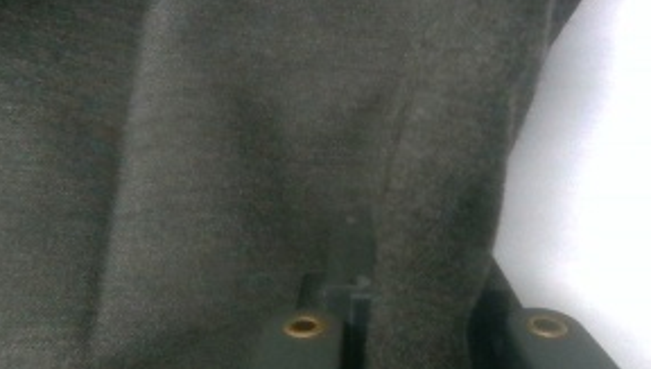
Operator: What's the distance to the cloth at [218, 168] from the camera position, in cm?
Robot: approximately 14.0 cm
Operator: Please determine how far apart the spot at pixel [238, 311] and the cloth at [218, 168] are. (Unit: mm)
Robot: approximately 40 mm
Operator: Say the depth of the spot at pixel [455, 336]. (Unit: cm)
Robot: approximately 7.5 cm
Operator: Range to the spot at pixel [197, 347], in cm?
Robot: approximately 13.7 cm
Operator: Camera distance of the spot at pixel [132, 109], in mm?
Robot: approximately 158 mm
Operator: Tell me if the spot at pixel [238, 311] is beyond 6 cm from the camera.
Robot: yes
